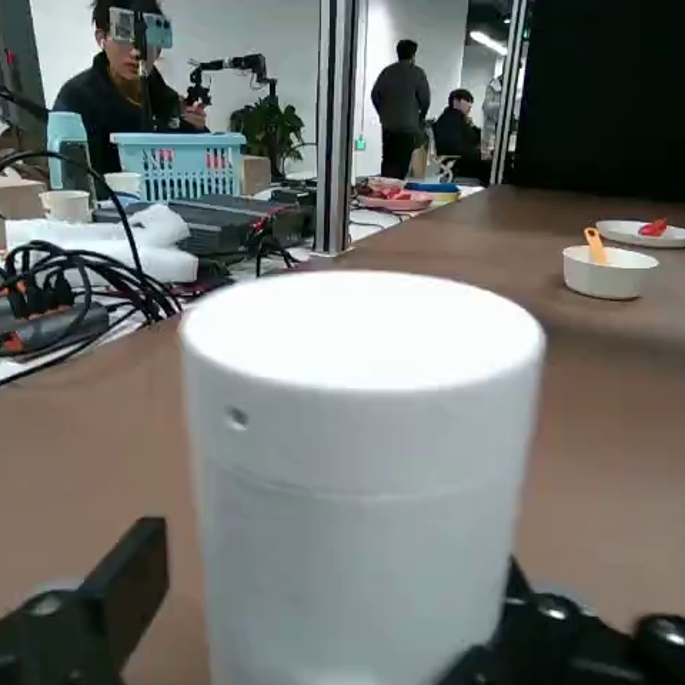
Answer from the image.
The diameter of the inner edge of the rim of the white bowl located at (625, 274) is 10 centimetres.
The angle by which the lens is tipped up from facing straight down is 67 degrees.
